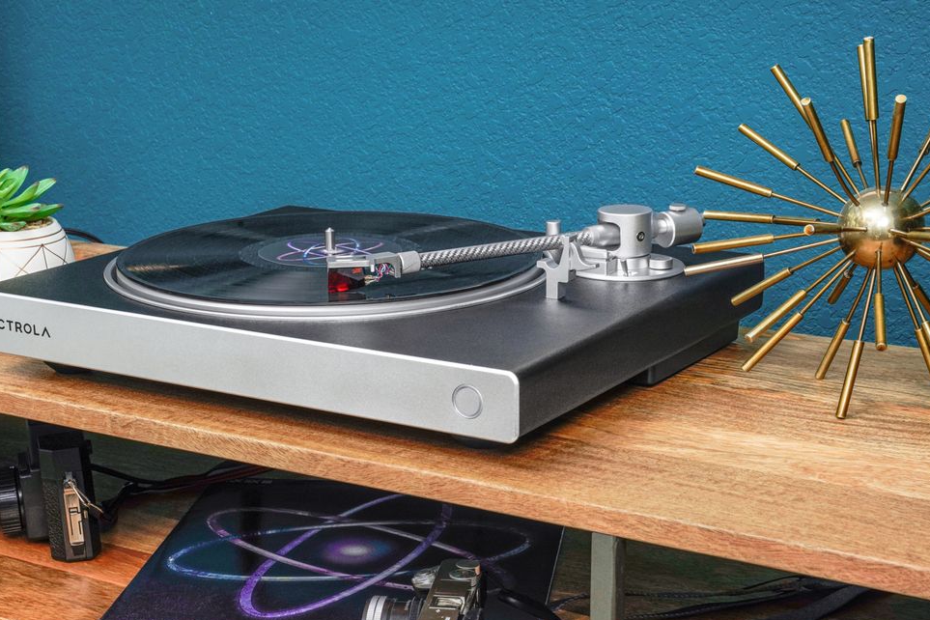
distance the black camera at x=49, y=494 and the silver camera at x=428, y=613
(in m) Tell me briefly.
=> 0.37 meters or so.
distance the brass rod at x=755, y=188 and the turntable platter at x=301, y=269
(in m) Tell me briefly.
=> 0.30 meters or so.
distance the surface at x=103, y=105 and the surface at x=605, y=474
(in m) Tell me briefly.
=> 0.94 meters or so.
